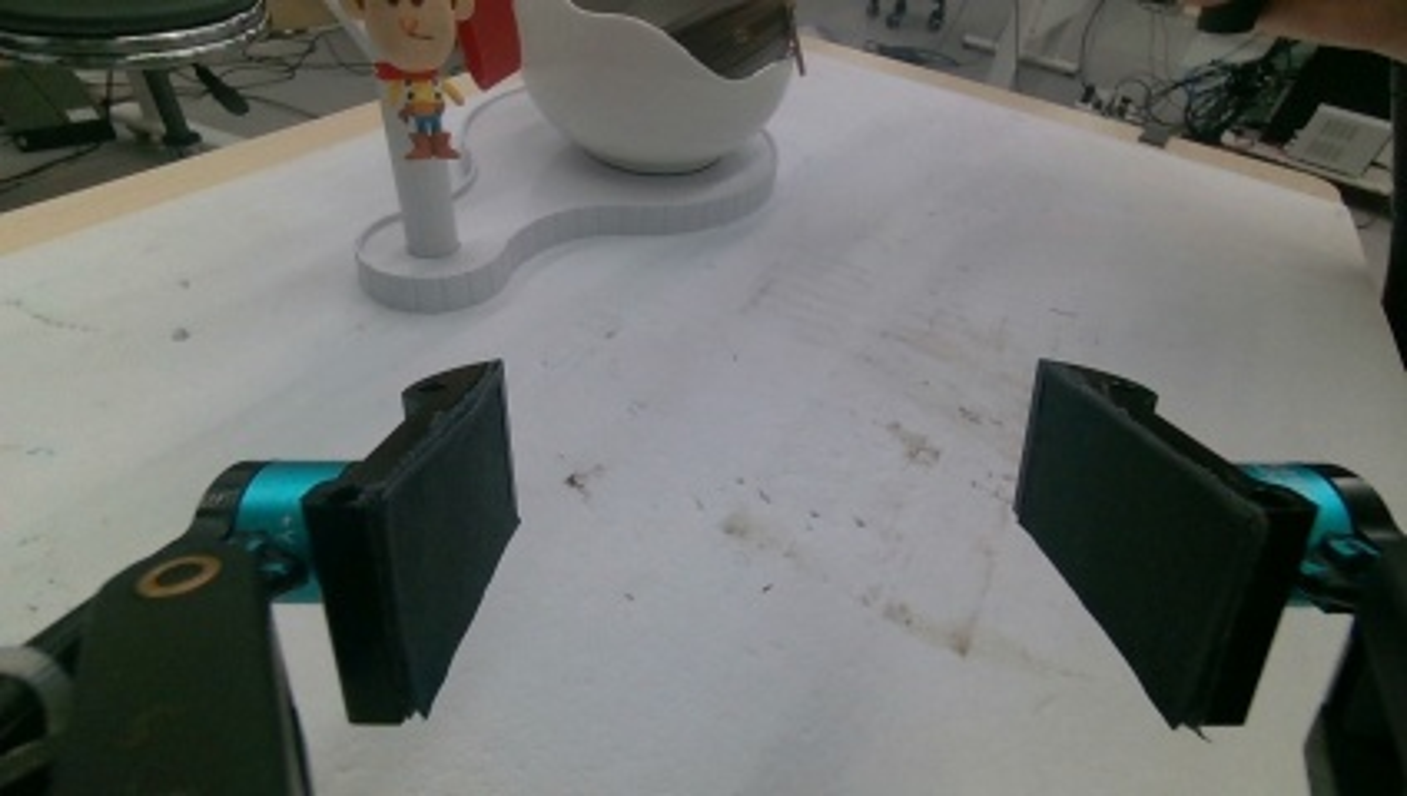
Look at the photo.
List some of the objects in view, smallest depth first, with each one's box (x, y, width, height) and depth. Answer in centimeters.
- cowboy figurine: [345, 0, 130, 159]; 20.5 cm
- red object: [458, 0, 63, 90]; 24.5 cm
- white bowl: [514, 0, 279, 172]; 30.4 cm
- white curved stand: [355, 90, 422, 222]; 32.9 cm

